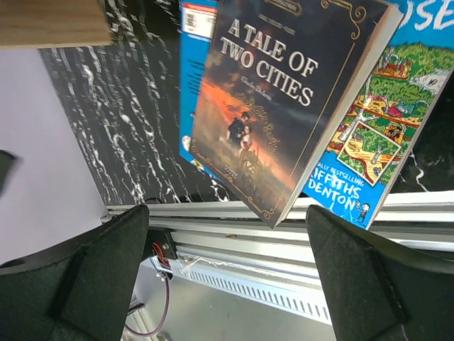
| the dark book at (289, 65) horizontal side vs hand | Right |
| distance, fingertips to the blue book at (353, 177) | 13.5 cm |
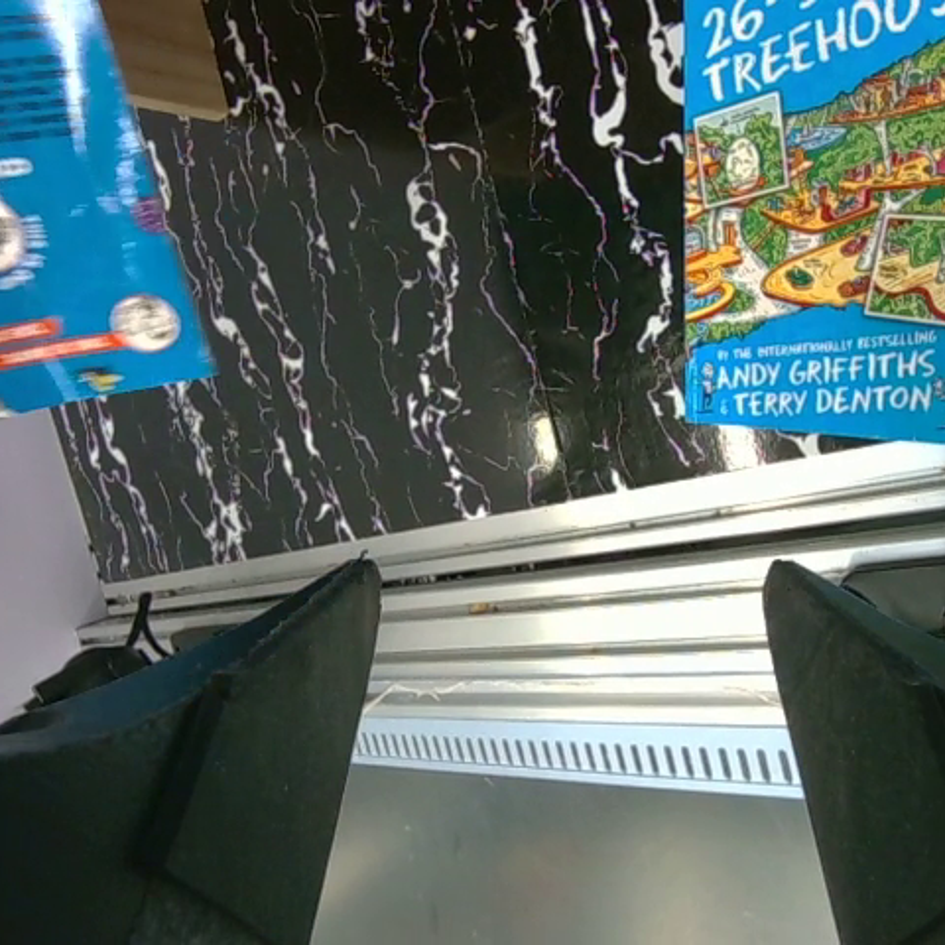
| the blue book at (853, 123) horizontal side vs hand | Right |
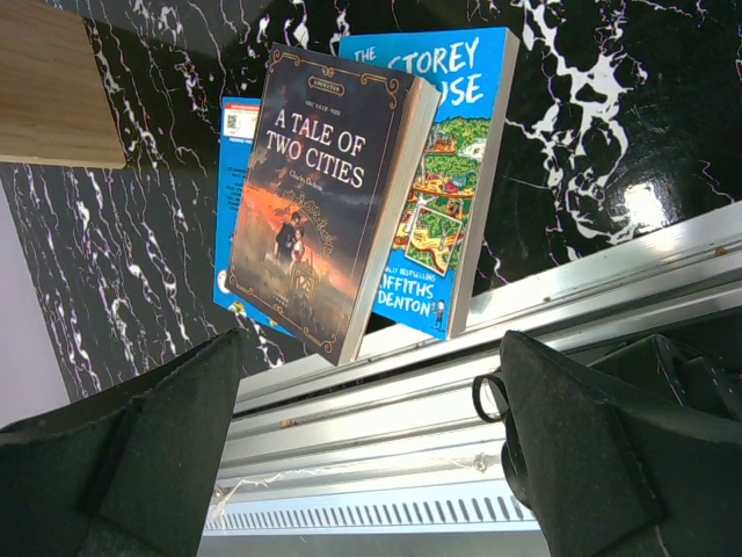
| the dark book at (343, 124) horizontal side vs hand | Left |
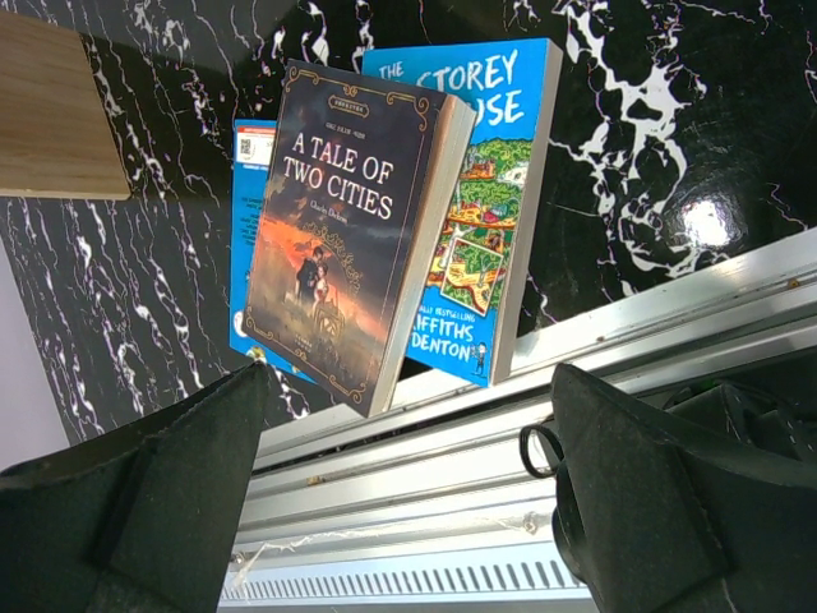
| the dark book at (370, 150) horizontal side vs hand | Left |
